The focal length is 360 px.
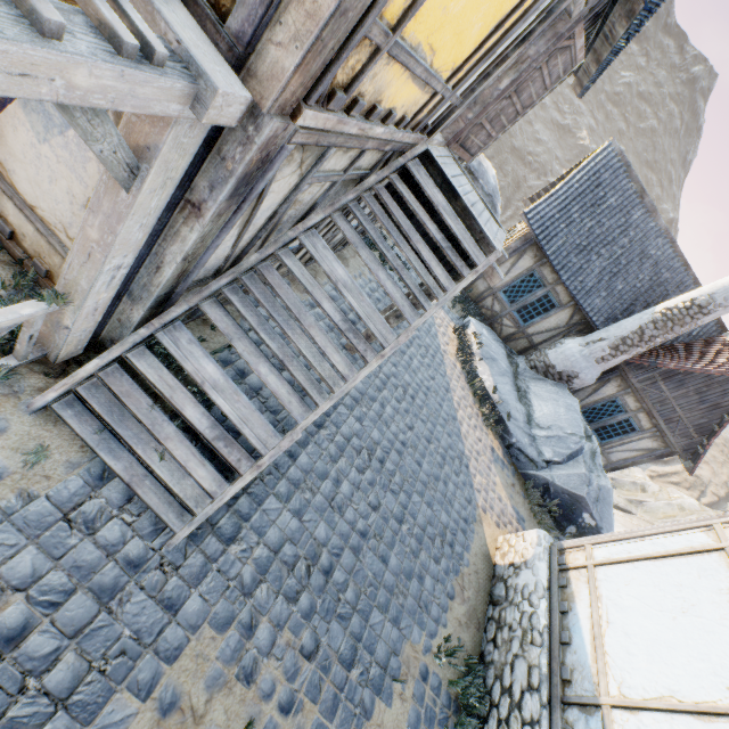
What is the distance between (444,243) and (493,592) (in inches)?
236

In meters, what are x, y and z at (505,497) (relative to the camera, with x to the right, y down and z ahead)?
(3.32, 3.13, 8.59)

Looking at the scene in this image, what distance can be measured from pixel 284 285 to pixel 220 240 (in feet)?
3.35

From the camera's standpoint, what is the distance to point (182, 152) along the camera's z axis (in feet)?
6.79

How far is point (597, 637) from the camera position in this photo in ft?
16.4

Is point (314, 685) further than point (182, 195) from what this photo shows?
Yes

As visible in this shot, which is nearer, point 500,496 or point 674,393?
point 500,496

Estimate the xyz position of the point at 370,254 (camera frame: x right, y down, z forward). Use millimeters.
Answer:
(76, -1326, 4398)

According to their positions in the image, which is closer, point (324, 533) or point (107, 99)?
point (107, 99)

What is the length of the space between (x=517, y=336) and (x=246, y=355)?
11756mm

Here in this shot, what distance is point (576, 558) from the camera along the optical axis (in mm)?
6254

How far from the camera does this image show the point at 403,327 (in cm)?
885

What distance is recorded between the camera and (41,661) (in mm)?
2529

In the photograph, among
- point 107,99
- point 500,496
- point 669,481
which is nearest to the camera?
point 107,99

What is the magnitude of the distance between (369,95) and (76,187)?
2.40 meters

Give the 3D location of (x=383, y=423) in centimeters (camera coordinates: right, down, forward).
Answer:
(34, 105, 654)

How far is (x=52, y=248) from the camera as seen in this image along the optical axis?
10.8 feet

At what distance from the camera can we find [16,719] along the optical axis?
2348 millimetres

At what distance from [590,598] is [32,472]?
7122mm

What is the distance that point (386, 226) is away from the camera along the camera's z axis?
4.46 meters

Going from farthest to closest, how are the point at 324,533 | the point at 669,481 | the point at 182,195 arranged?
the point at 669,481, the point at 324,533, the point at 182,195

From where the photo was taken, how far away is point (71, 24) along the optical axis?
1.31 metres

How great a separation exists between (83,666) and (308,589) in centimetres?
207
